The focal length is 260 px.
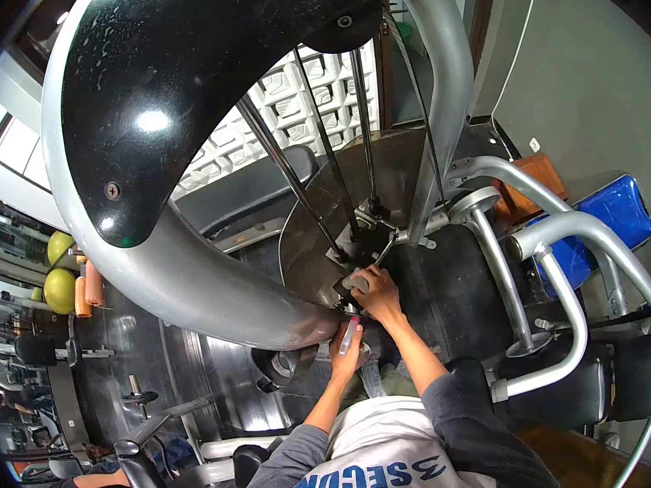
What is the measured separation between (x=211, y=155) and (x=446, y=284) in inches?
62.21

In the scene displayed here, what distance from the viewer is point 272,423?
4.053 feet

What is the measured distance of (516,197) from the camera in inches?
40.56

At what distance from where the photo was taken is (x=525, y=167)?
1.072 metres

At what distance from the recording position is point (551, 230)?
31.7 cm

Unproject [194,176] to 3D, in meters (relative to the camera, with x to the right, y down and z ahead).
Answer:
(-0.865, -0.452, 1.488)

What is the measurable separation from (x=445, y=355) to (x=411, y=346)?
37.77 inches

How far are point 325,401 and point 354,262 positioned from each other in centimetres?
52.1

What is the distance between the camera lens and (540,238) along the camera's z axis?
1.064 feet

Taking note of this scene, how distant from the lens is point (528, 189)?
2.217 feet

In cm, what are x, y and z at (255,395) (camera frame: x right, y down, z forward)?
(-43.5, 90.7, 129.3)

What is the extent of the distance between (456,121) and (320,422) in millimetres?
700

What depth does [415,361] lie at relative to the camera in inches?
16.49

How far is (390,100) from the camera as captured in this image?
1358 millimetres

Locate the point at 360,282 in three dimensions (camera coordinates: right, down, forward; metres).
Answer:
(0.078, 0.085, 0.563)

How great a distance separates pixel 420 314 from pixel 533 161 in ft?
3.808

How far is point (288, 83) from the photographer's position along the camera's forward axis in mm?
1085
